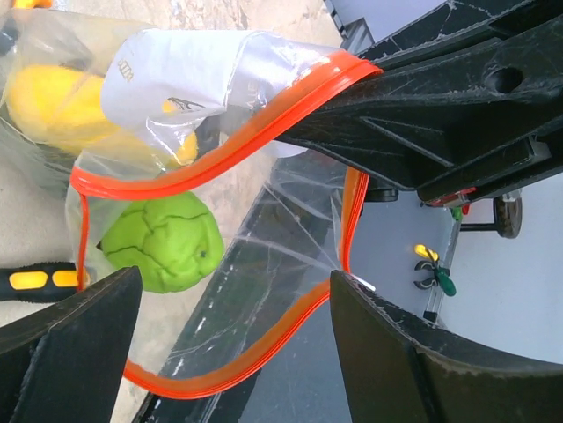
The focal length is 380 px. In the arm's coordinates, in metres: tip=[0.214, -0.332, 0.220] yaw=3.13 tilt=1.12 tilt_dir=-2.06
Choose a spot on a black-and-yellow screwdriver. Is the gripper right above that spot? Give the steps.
Black-and-yellow screwdriver: pixel (41, 282)
Going straight down, the gripper lands at: (68, 259)
Gap right in the picture ≈ -0.021 m
Gap up in the picture ≈ -0.014 m
Picture right, in the arm's axes = (cos(yaw), sin(yaw)) = (cos(3.13), sin(3.13)) = (-1.000, 0.012)
Picture up, in the arm's axes = (-sin(yaw), cos(yaw)) = (-0.012, -1.000)
Move = gap right · picture right + gap up · picture up = -0.021 · (-1.000, 0.012) + (-0.014) · (-0.012, -1.000) = (0.021, 0.014) m
New position = tip + move = (0.214, -0.332) + (0.021, 0.014) = (0.235, -0.318) m
Length of the move = √(0.021² + 0.014²) = 0.025 m
Lined up (within 0.02 m)? 0.025 ≥ 0.02, so no
